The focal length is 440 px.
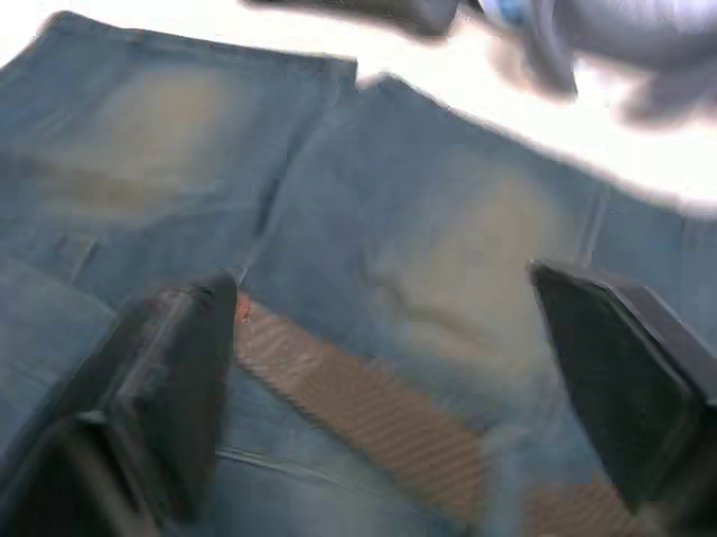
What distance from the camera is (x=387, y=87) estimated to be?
1.230 ft

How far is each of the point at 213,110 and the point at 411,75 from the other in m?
0.184

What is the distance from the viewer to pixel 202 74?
34.8cm

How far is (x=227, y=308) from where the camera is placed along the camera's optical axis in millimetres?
96

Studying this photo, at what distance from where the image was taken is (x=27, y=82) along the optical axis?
0.995 feet

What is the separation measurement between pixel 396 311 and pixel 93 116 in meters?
0.247

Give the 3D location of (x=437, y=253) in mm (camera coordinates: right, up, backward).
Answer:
(52, 8, -286)

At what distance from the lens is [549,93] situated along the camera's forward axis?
39.2 centimetres

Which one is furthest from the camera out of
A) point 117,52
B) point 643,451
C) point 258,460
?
point 117,52

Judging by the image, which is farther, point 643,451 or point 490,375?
point 490,375

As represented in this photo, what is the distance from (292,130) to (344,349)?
176 millimetres

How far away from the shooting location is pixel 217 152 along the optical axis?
298 mm

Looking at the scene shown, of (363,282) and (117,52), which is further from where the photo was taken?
(117,52)

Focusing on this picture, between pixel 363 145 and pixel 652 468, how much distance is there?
0.291m

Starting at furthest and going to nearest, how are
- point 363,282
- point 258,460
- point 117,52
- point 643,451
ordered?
point 117,52
point 363,282
point 258,460
point 643,451

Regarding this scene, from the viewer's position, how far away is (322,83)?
14.22 inches

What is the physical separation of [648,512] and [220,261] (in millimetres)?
218

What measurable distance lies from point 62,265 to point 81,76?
0.587 ft

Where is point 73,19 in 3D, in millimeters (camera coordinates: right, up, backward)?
(-236, 204, -359)

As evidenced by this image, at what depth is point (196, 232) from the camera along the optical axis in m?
0.253

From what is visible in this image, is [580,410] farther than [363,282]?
No

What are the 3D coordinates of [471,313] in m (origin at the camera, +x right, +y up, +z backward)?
(0.068, -0.029, -0.262)

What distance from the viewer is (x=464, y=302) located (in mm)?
266
